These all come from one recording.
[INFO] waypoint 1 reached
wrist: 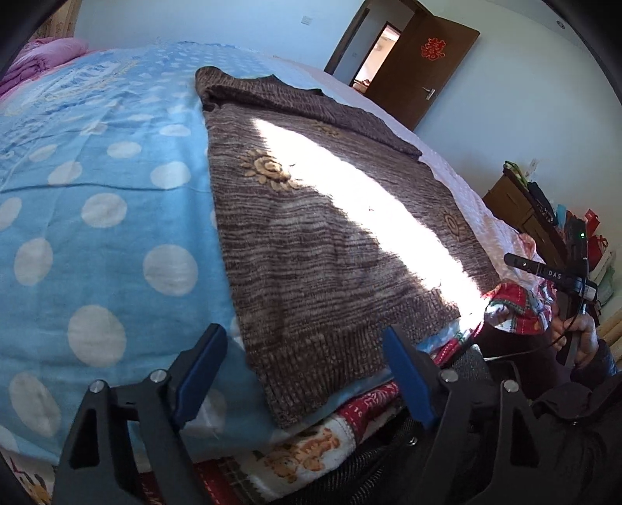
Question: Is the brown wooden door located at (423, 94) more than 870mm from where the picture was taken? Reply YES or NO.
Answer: YES

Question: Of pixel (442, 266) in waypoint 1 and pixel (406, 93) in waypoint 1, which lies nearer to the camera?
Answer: Pixel (442, 266) in waypoint 1 is nearer.

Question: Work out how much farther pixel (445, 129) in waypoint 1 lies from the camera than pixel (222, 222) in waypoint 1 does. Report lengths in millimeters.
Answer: It's 1578mm deeper.

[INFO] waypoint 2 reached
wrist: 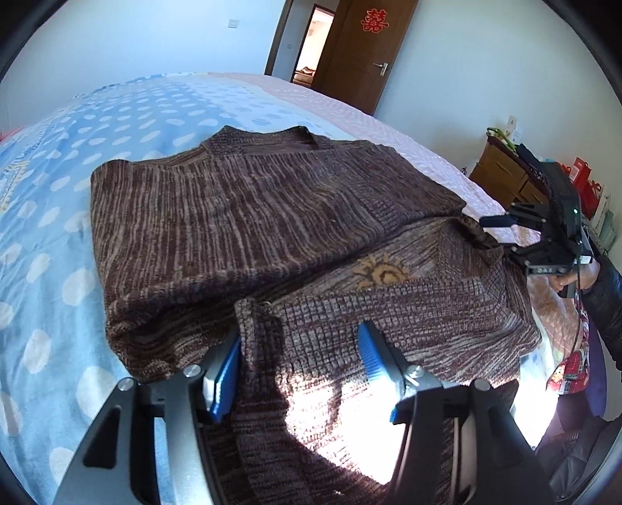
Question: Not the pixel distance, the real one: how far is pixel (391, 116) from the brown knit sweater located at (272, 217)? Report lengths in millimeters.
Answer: About 2305mm apart.

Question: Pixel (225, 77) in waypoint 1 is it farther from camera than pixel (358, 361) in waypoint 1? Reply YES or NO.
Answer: YES

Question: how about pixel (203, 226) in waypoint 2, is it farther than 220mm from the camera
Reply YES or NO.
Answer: NO

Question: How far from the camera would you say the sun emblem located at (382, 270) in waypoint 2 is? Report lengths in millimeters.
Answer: Estimated at 156mm.

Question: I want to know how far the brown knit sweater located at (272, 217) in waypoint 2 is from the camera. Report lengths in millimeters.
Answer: Estimated at 158mm.

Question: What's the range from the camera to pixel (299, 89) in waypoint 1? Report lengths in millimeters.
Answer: The camera is 403mm from pixel (299, 89) in waypoint 1.

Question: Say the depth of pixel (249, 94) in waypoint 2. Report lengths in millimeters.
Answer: It's 451mm away.

